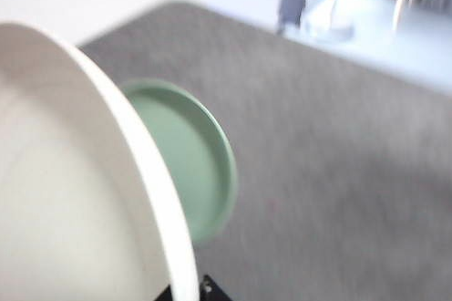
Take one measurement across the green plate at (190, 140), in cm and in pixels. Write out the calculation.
Real span ≈ 16.8 cm
Edges: (159, 81), (225, 223)
Apparent span = √((225 - 159)² + (223 - 81)²) = 157 px
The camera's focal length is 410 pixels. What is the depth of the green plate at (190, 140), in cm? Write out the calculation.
Depth = focal length × real span / apparent span = 410 × 16.8 / 157 = 43.9 cm
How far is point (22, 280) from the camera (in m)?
0.211
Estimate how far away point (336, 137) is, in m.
0.667
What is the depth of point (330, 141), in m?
0.661
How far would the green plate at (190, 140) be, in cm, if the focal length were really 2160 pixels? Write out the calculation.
Depth = focal length × real span / apparent span = 2160 × 16.8 / 157 = 231.1 cm
